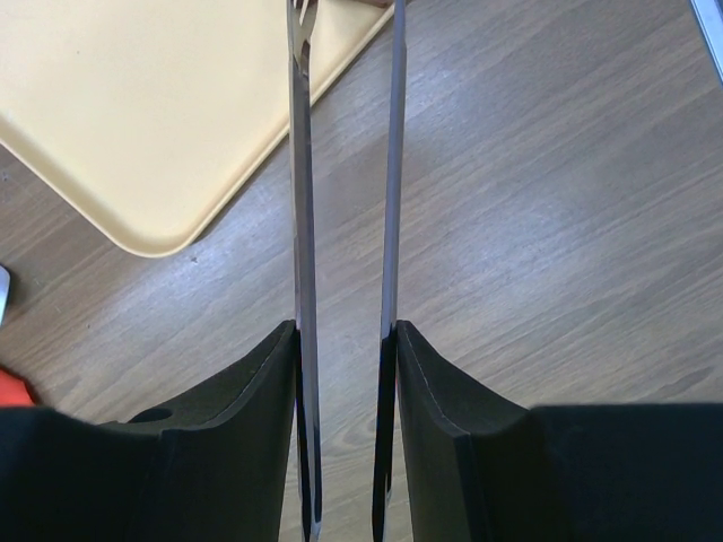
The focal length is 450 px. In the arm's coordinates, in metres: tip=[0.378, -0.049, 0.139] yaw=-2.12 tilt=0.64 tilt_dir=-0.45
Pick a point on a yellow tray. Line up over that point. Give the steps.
Yellow tray: pixel (144, 106)
Where the gripper would land: (368, 258)
Error right in the picture ≈ -0.127 m
Error up in the picture ≈ 0.089 m
Picture right, in the arm's axes = (cos(yaw), sin(yaw)) = (cos(-2.12), sin(-2.12)) = (-0.522, -0.853)
Picture up, in the arm's axes = (-sin(yaw), cos(yaw)) = (0.853, -0.522)
Move = error right · picture right + error up · picture up = -0.127 · (-0.522, -0.853) + 0.089 · (0.853, -0.522) = (0.142, 0.062) m
Target = tip + move = (0.378, -0.049) + (0.142, 0.062) = (0.520, 0.013) m
Length of the move = √(0.142² + 0.062²) = 0.155 m
Lined up before the move (within 0.02 m)? 0.155 ≥ 0.02, so no
